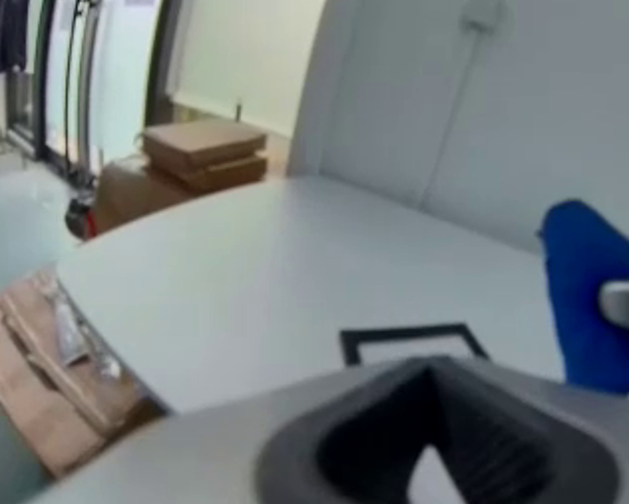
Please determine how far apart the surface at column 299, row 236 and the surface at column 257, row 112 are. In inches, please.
roughly 34.7 inches

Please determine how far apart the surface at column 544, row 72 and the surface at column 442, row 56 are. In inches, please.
roughly 9.2 inches

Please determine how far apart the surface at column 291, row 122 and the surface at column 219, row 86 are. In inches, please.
roughly 15.6 inches

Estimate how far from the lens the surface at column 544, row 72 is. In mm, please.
roughly 437 millimetres

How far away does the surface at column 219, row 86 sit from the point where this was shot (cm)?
roughly 121.4 centimetres

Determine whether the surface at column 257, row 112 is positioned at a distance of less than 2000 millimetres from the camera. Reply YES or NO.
YES

